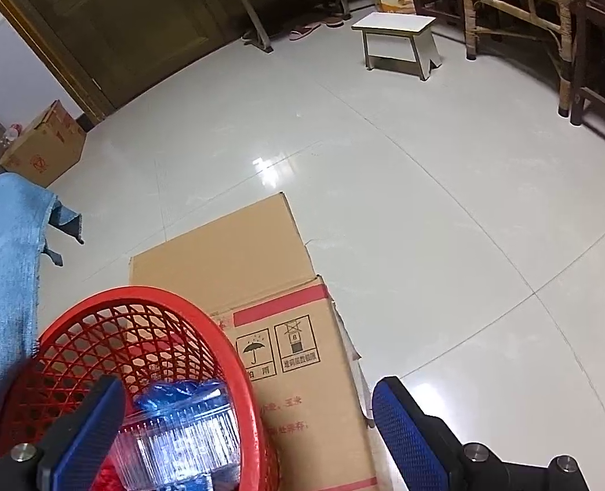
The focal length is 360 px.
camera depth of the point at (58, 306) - 117 centimetres
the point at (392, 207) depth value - 97 centimetres
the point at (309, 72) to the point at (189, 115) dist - 66 centimetres
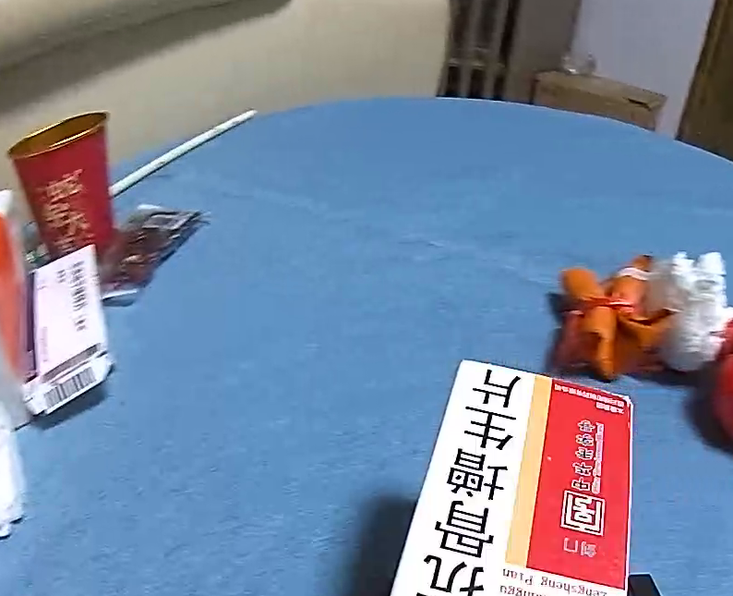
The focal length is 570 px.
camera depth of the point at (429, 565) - 9 centimetres
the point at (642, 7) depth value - 206 centimetres
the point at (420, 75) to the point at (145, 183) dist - 55 centimetres
